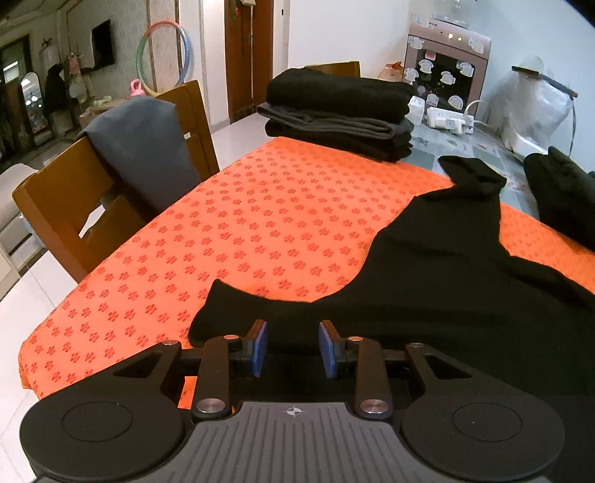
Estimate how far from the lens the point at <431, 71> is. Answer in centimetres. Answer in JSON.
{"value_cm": 66.7}
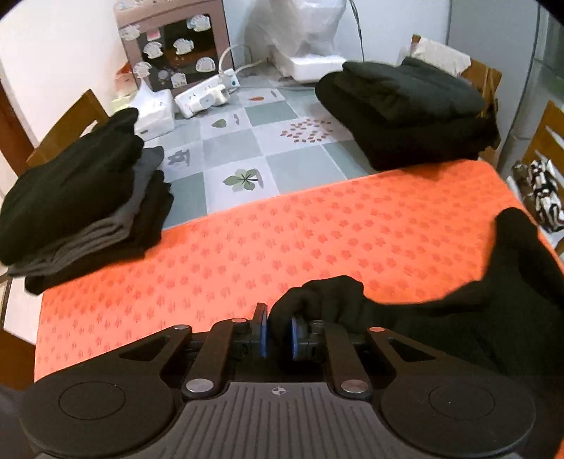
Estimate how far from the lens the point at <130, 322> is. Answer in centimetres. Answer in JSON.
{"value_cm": 25.7}
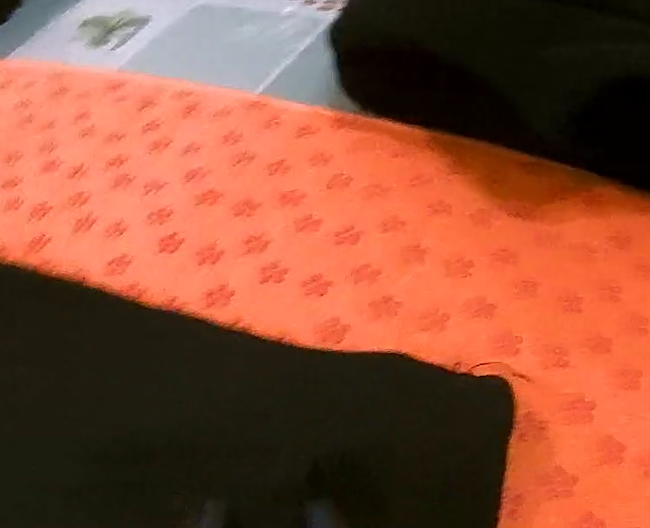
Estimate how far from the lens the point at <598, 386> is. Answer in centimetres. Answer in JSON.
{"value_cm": 20.9}
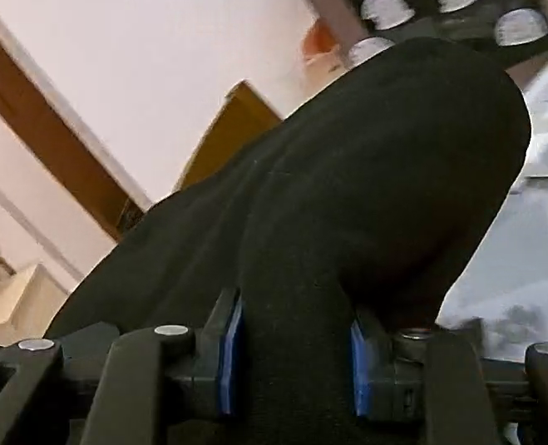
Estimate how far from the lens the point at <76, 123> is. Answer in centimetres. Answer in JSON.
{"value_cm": 109.6}
